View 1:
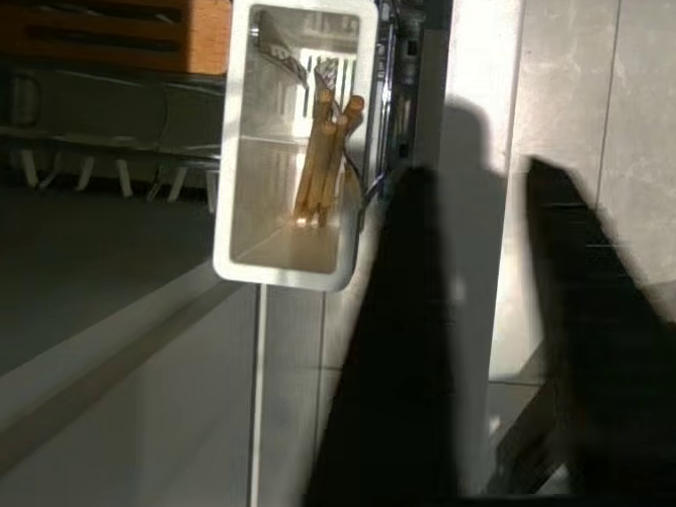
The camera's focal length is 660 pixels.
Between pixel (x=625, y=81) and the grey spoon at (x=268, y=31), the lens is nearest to the grey spoon at (x=268, y=31).
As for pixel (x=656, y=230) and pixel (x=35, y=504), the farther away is pixel (x=656, y=230).
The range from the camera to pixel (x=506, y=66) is 15.0 centimetres.
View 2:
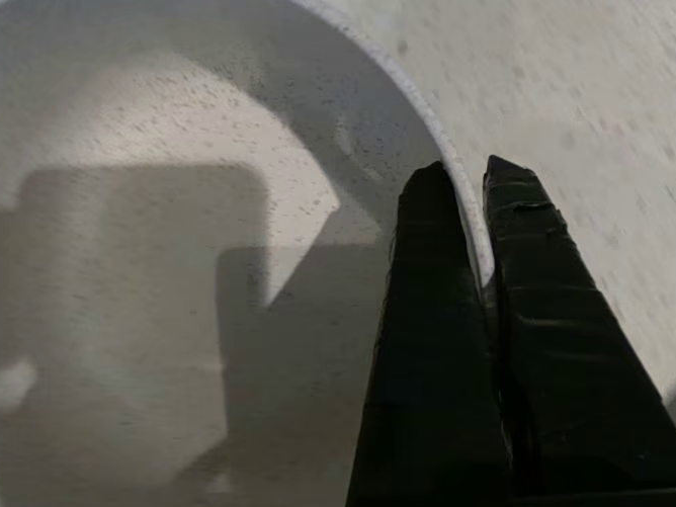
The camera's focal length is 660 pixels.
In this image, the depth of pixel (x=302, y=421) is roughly 16.9 centimetres.
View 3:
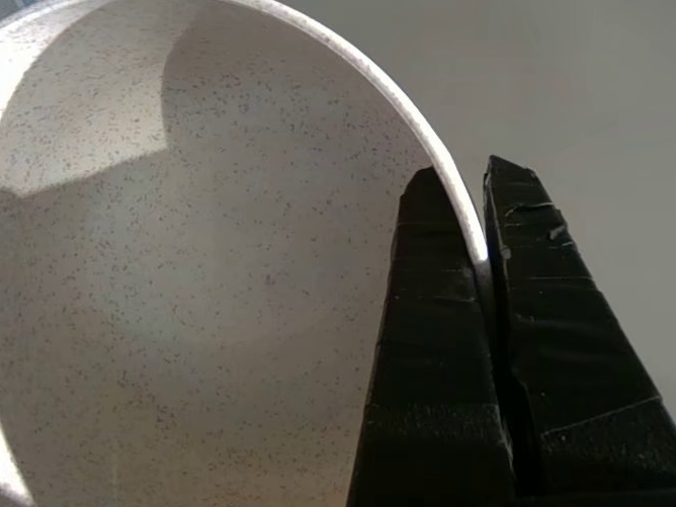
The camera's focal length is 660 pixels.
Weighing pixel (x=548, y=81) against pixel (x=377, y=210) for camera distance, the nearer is pixel (x=377, y=210).
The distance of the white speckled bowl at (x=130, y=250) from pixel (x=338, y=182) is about 6.2 centimetres.
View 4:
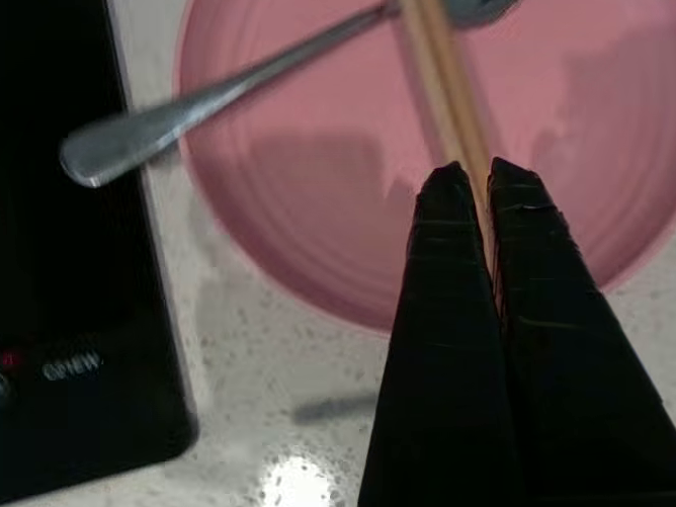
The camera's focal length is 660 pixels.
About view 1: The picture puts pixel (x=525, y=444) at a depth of 91.2 centimetres.
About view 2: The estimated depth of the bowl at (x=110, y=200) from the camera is 17.3 centimetres.
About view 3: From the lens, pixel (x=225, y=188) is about 17.5 centimetres away.
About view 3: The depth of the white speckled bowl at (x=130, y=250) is 18.5 centimetres.
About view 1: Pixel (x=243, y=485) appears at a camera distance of 53.6 centimetres.
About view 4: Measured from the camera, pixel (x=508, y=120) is 25.6 centimetres away.
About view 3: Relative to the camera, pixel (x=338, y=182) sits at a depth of 16.1 centimetres.
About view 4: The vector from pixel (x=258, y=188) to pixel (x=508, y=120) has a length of 10.3 centimetres.
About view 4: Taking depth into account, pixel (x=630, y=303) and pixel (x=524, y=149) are 7.4 centimetres apart.
